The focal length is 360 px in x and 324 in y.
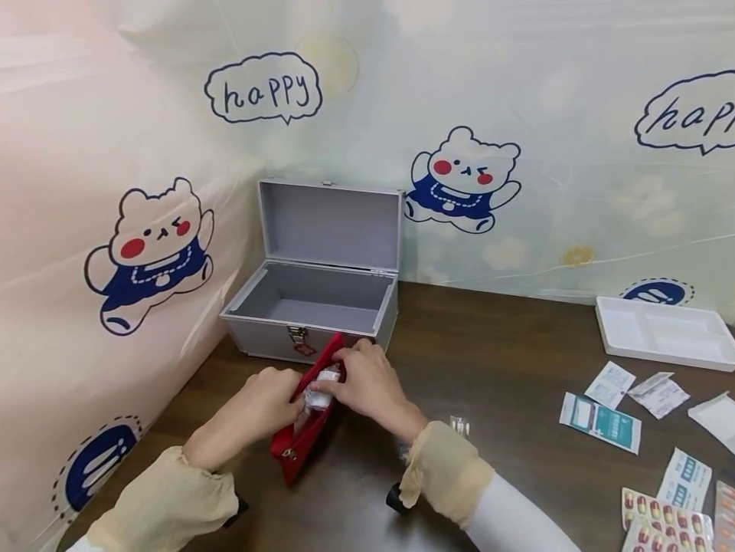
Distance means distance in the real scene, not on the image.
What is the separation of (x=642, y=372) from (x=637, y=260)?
224 millimetres

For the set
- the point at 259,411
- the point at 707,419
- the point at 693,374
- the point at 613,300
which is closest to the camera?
the point at 259,411

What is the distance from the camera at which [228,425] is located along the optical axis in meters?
0.386

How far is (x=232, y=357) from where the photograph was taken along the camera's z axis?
0.676 meters

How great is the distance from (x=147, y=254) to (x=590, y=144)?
0.614 metres

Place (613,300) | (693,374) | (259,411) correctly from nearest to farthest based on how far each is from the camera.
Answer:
(259,411) < (693,374) < (613,300)

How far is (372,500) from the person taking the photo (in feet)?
1.558

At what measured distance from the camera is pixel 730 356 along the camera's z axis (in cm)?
54.1

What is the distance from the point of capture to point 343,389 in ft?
1.469

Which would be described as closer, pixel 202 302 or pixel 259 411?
pixel 259 411

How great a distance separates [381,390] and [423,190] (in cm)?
37.7

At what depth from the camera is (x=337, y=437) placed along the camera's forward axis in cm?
56.2

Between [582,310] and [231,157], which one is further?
[582,310]

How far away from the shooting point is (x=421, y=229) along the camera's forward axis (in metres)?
0.689

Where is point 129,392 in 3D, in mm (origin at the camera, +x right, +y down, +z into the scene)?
(-314, 173, 545)

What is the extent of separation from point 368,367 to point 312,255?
13.38 inches

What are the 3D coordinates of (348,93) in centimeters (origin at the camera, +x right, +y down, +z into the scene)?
(-2.8, -30.8, 56.0)

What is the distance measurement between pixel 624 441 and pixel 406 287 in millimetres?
524

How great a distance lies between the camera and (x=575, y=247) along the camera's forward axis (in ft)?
2.006

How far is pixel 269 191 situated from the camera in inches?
27.43

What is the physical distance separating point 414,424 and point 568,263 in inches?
18.49

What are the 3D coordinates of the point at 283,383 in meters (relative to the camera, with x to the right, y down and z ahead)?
(-0.093, 0.136, 0.431)

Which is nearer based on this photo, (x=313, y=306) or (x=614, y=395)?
(x=614, y=395)
